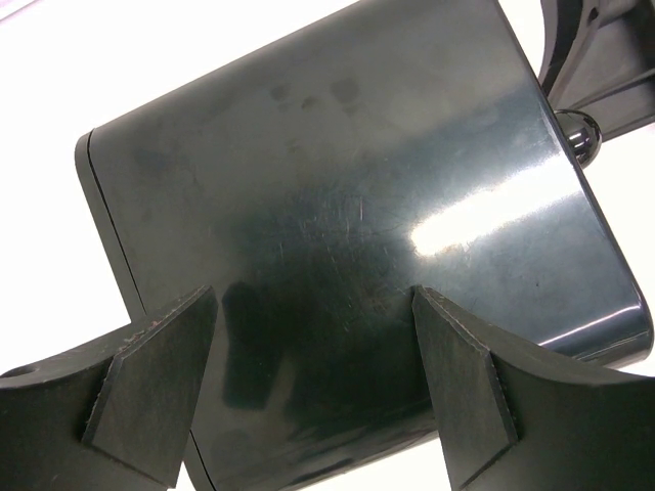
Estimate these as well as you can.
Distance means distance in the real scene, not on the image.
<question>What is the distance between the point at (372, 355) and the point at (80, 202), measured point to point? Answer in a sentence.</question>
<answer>My estimate is 13.5 inches.</answer>
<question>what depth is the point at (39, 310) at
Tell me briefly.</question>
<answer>Estimated at 14.7 inches.</answer>
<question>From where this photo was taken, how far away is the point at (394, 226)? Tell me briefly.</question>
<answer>6.1 inches from the camera.</answer>
